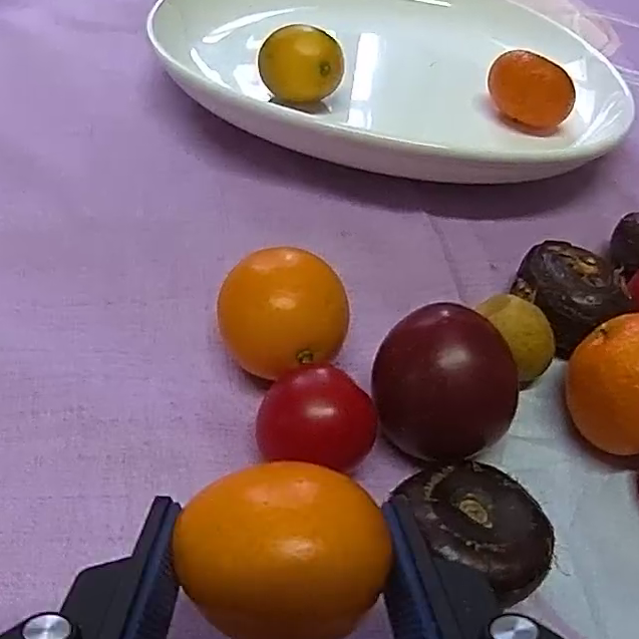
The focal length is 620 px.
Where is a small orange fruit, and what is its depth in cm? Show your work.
Pixel: (284, 303)
Edge pixels: (220, 330), (343, 288)
Size in pixels = √((343 - 220)² + (330 - 288)²) = 130 px
Physical size ≈ 3.5 cm
Depth = focal length · physical size / size in pixels = 620 · 3.5 / 130 = 16.7 cm
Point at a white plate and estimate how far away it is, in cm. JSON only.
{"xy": [412, 112], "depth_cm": 27.3}
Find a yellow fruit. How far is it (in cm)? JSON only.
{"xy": [518, 321], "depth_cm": 17.4}
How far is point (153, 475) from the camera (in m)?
0.16
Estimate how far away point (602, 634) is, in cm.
13.6
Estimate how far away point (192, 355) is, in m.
0.18
